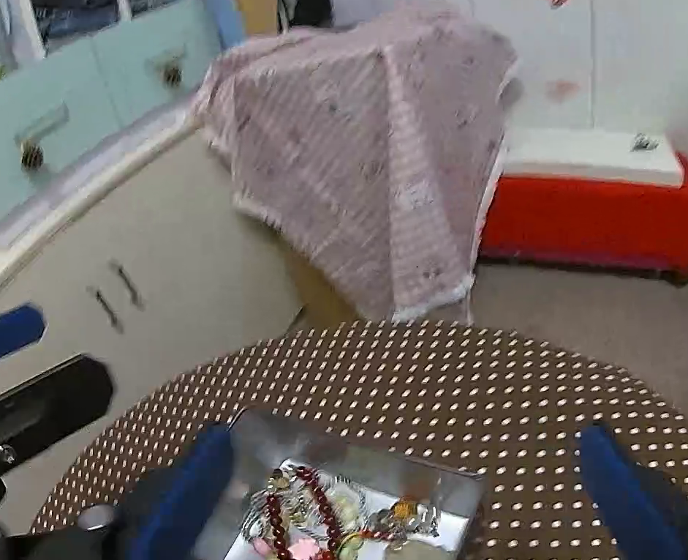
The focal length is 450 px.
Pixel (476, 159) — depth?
Approximately 116.1 cm.
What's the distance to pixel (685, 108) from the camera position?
Approximately 109.3 cm.
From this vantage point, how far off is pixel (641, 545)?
Approximately 6.4 cm.
